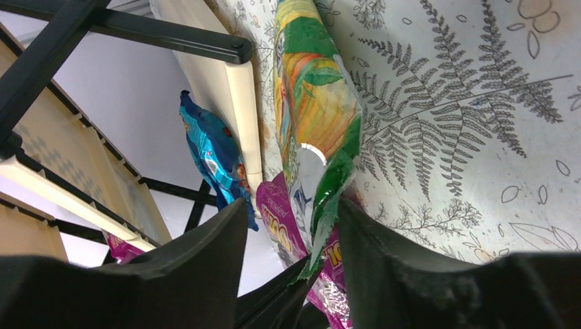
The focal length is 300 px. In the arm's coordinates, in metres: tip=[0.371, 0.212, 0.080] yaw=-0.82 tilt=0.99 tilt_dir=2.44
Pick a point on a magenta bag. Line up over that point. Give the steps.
Magenta bag: at (327, 297)
Going straight down, the gripper lands at: (299, 199)
Gap right in the image ~ 0.029 m
Gap up in the image ~ -0.160 m
Image right, in the arm's axes = (cos(yaw), sin(yaw)) = (cos(-0.82), sin(-0.82)) = (0.682, -0.731)
Image up, in the arm's axes = (-sin(yaw), cos(yaw)) = (0.731, 0.682)
Move = gap right * image right + gap up * image up = 0.029 * (0.682, -0.731) + (-0.160) * (0.731, 0.682) = (-0.097, -0.130) m
Goal = tip + move = (0.371, 0.212) + (-0.097, -0.130) = (0.274, 0.082) m
Distance to move = sqrt((-0.097)**2 + (-0.130)**2) = 0.162 m
Lined up already (within 0.02 m)? 0.162 >= 0.02, so no
